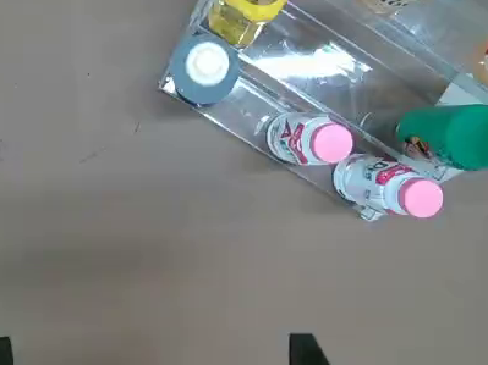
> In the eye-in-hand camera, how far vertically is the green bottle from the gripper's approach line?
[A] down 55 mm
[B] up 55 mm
B
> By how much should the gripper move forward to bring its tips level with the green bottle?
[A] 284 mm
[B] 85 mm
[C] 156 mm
A
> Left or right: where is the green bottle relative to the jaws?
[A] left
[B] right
B
